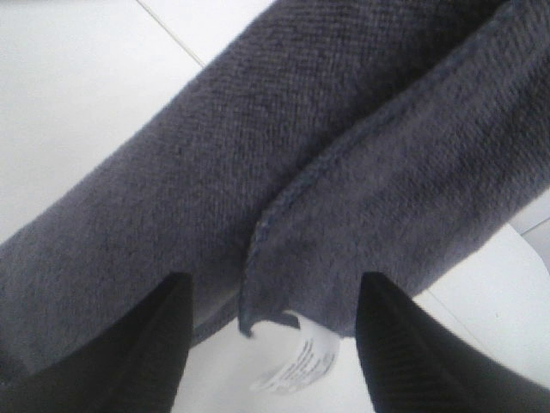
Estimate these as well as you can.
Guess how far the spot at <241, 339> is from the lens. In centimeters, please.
22.6 cm, roughly.
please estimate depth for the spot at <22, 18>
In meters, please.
0.265 m or so.
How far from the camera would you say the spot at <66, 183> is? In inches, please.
Looks like 8.4 in.
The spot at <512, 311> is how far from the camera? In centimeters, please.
Close to 55.3 cm.
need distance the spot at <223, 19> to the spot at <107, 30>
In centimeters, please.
It comes to 20.4 cm.
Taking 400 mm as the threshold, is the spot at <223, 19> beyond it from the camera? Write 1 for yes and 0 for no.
1
